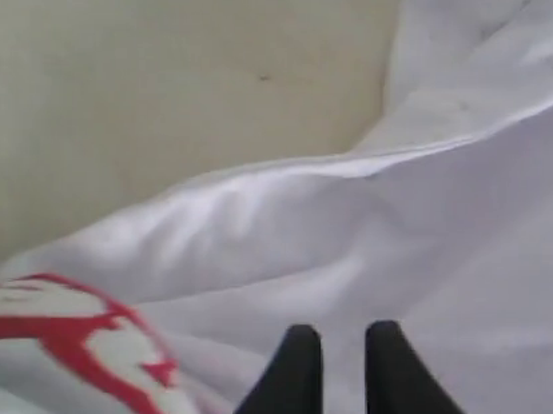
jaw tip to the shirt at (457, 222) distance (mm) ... 175
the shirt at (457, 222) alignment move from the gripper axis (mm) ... right: 48; down: 38
